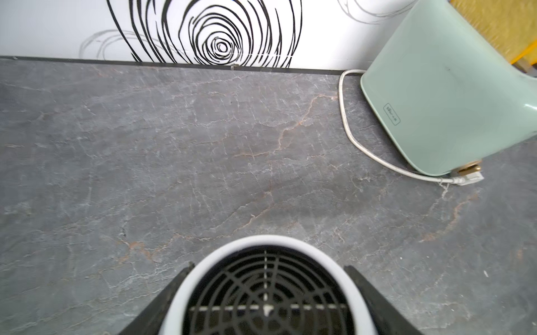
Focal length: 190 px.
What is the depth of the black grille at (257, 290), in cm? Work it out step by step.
True size ≈ 5.4 cm
Edge pixels: (194, 290), (340, 290)
Size in the image = 340 - 194 = 146 px
Distance = focal length * true size / size in the image = 190 * 5.4 / 146 = 7.0 cm
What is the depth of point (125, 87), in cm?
31.2
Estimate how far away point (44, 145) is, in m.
0.258
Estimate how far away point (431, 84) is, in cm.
26.4
